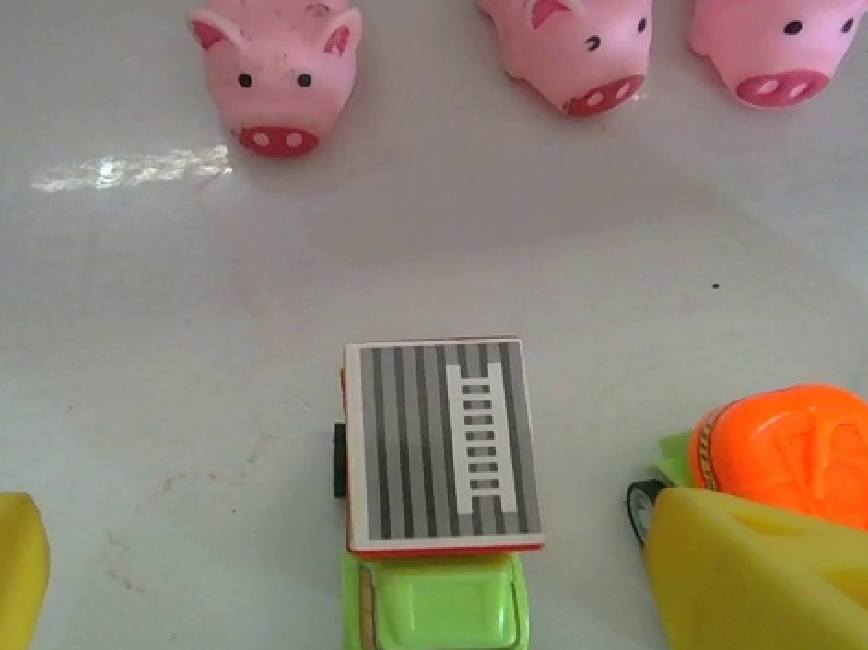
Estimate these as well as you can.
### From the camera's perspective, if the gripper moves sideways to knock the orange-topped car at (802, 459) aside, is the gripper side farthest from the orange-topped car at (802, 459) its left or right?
left

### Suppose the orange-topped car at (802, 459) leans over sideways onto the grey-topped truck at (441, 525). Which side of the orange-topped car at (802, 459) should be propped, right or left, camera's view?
left

